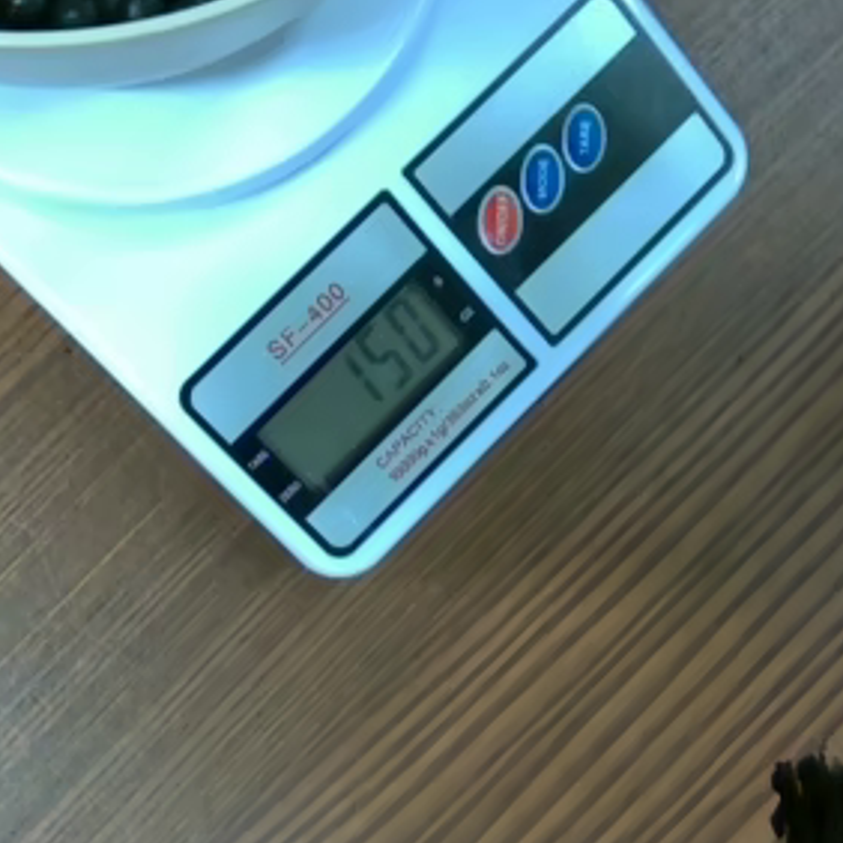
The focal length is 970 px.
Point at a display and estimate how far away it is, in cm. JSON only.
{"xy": [378, 372], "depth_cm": 22.7}
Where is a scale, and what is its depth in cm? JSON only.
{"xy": [339, 231], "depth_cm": 22.1}
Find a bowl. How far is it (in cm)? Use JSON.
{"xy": [159, 46], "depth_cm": 14.4}
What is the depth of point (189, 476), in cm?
24.1
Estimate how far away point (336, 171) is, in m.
0.219
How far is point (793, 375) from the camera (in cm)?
26.2
